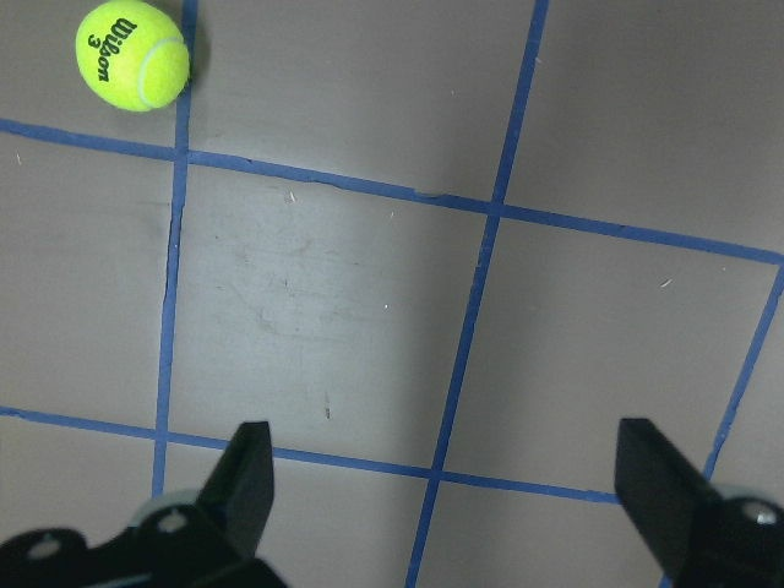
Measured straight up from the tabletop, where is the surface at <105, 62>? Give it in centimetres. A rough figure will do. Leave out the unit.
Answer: 5
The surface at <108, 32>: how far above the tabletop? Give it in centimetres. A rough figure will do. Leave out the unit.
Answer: 5
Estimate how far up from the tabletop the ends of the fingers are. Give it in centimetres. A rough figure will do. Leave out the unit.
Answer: 30
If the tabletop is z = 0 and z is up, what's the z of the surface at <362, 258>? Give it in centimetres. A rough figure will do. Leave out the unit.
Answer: 0
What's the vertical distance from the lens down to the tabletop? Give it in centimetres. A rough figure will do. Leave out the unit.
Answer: 44
